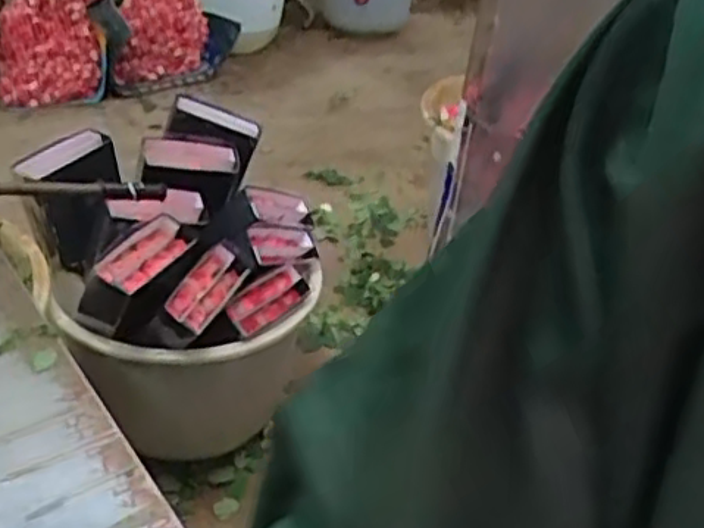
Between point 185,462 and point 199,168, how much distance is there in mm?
596

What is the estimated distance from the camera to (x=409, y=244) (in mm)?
2463

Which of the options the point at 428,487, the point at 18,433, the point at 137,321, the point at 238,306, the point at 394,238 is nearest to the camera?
the point at 428,487

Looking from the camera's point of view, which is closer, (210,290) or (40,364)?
(40,364)

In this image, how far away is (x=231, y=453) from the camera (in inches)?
69.02

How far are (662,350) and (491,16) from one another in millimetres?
1354

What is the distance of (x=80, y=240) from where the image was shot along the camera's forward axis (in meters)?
1.588

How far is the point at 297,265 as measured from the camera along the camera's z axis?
1.688 m

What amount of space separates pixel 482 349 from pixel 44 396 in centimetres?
62.3

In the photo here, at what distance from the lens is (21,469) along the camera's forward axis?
0.728 meters

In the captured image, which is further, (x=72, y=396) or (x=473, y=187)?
(x=473, y=187)

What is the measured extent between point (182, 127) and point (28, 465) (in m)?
1.092

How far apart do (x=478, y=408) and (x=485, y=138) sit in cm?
147.2

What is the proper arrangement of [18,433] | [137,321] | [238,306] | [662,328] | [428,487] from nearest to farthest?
1. [662,328]
2. [428,487]
3. [18,433]
4. [137,321]
5. [238,306]

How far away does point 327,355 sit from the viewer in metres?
2.079

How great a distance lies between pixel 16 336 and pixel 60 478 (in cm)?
21.0

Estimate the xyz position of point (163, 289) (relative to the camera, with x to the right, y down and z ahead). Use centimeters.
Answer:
(-33.1, 4.4, 144.4)

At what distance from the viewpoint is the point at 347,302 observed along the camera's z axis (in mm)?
2273

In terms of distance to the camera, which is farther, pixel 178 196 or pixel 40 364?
pixel 178 196

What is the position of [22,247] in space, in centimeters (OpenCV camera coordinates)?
(-64.4, -3.2, 159.3)

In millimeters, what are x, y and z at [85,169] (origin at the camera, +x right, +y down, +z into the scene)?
(-544, -193, 1673)

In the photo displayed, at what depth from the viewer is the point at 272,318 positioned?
164.5cm

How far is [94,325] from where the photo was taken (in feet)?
4.651
